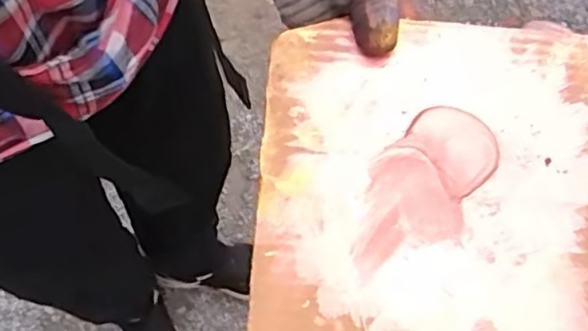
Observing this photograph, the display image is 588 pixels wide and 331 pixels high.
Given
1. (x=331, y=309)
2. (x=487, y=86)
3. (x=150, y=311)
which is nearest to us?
(x=331, y=309)

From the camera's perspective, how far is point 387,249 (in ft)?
1.059

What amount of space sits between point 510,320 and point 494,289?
1.7cm

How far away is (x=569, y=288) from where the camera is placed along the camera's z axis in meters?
0.324

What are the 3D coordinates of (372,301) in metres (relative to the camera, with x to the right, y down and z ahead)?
(0.039, 0.068, 0.316)

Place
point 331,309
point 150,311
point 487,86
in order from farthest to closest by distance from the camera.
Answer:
point 150,311 > point 487,86 > point 331,309

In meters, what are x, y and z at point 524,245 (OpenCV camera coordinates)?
(0.117, 0.041, 0.325)

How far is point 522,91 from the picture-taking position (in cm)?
34.6

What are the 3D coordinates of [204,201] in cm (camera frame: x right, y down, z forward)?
(-11.3, 4.5, 80.3)

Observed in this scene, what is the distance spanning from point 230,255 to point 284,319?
71.1 centimetres

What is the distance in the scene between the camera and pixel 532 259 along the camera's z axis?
32.5 cm

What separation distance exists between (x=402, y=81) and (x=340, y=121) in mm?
41

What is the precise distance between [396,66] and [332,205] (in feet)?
0.277

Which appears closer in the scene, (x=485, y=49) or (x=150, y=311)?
(x=485, y=49)

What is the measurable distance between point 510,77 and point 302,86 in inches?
4.41

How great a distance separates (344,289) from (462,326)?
62mm

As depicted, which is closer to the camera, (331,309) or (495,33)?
(331,309)

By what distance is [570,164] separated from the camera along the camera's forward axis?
337mm

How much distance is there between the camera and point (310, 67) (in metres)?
0.342

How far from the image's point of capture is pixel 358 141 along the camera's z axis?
13.22 inches

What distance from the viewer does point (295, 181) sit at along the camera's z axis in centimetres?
32.9

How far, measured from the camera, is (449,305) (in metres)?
0.317
